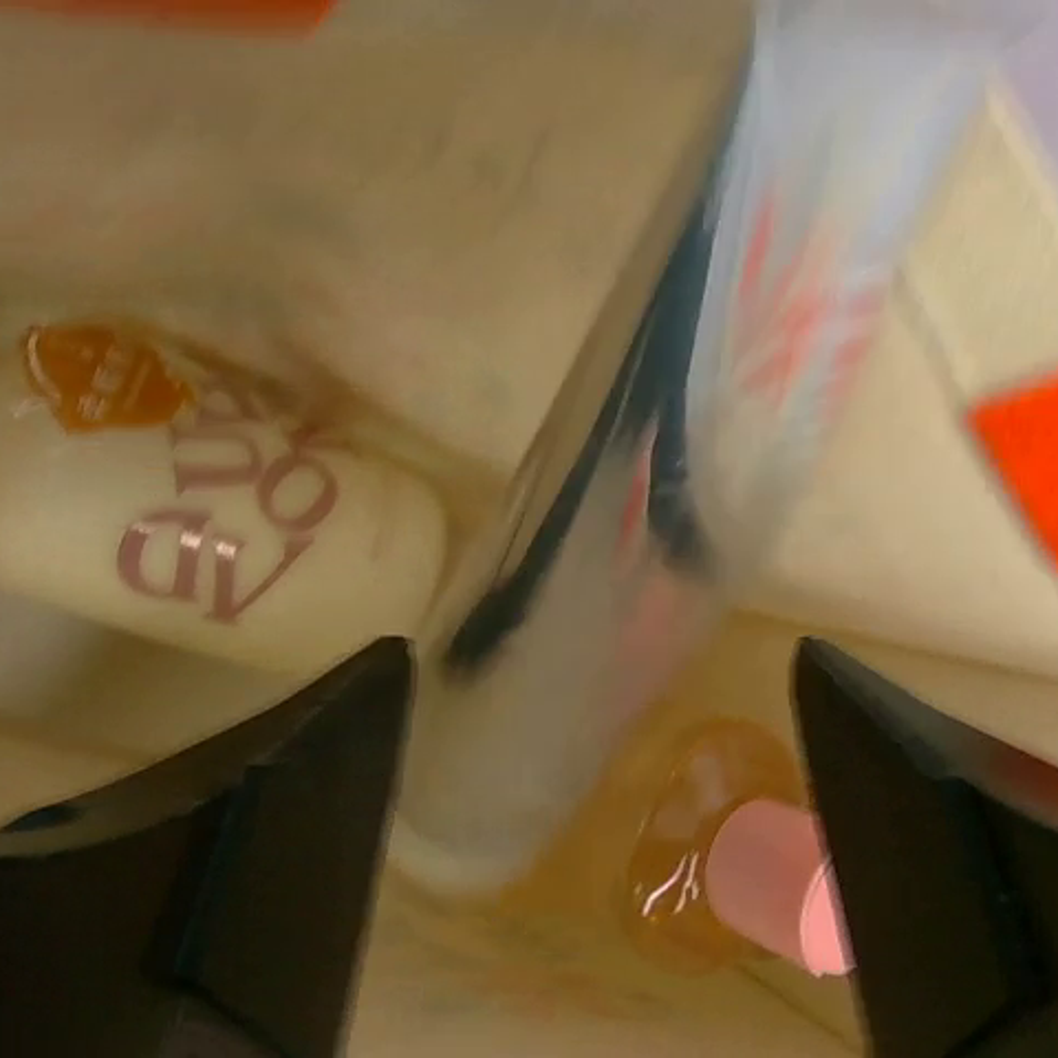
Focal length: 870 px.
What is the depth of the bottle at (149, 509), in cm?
23.2
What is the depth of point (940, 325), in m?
0.136
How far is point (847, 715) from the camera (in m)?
0.106
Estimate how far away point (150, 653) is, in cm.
27.6
